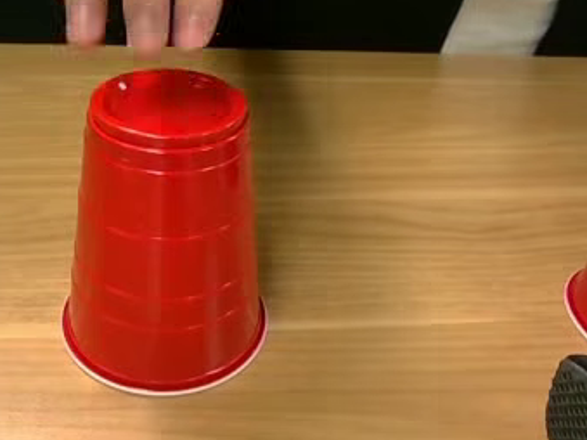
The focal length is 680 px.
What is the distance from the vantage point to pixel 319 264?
0.367 meters

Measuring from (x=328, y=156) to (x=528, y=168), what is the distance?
0.138 metres

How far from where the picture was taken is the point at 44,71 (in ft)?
1.714

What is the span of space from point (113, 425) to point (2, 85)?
32.9 cm

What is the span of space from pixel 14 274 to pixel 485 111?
384mm

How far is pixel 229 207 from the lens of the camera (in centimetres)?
25.4

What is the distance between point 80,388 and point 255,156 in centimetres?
21.4

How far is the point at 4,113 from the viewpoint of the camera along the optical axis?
1.512ft

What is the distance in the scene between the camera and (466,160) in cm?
48.2

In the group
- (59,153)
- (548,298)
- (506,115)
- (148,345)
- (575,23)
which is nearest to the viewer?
(148,345)

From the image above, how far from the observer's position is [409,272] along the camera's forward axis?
37.1 cm

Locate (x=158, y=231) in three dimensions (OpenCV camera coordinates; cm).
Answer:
(-5.0, 0.4, 24.5)

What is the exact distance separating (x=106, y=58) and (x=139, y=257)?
1.176ft

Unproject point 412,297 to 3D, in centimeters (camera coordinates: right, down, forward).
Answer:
(5.9, 3.8, 35.5)

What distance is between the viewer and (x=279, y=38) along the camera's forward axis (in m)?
0.638

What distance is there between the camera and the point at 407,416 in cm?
29.2

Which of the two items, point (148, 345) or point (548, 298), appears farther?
point (548, 298)

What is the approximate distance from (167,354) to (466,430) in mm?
126

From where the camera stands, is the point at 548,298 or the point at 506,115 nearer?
the point at 548,298

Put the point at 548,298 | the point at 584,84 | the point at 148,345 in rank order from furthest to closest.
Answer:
the point at 584,84
the point at 548,298
the point at 148,345

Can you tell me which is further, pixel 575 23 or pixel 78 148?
pixel 575 23

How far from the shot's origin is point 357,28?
0.638 m

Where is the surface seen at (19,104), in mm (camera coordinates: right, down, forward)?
(-200, -84, 473)
